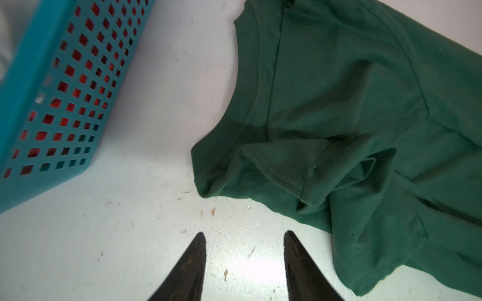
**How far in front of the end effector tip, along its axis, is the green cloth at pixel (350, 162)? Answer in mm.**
55 millimeters

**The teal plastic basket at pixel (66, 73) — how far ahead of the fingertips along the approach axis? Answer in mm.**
57 millimeters

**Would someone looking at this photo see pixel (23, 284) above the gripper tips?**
no

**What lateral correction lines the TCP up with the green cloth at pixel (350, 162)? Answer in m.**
right by 0.089 meters

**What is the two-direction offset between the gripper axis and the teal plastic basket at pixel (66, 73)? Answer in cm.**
left by 11.2 centimeters, up by 7.9 centimeters

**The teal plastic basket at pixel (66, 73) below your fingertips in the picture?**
no

